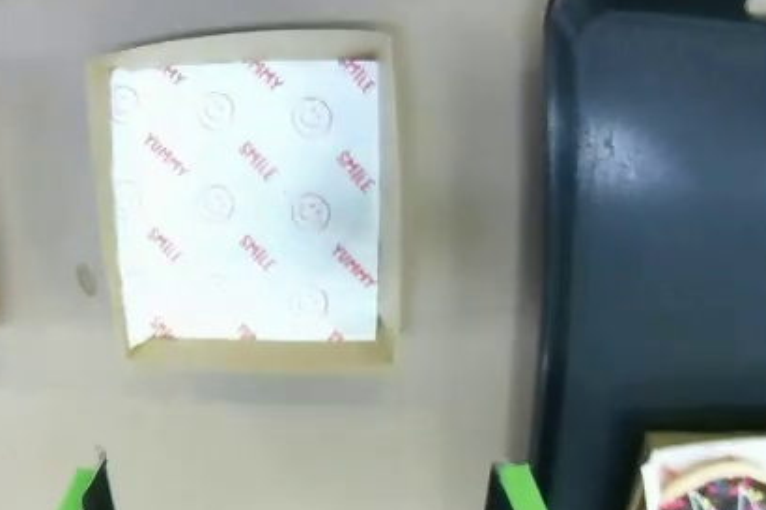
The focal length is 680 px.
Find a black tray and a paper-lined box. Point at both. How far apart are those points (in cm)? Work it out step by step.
Black tray: at (716, 290), depth ≈ 28.1 cm
Paper-lined box: at (245, 148), depth ≈ 30.6 cm
Offset across the image ≈ 23.4 cm
Depth offset = 30.6 − 28.1 = 2.5 cm
Straight-line distance = √(offset across the image² + depth offset²) = √(23.4² + 2.5²) = 23.5 cm
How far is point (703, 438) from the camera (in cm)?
28.3
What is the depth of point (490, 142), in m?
0.287
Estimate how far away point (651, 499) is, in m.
0.284
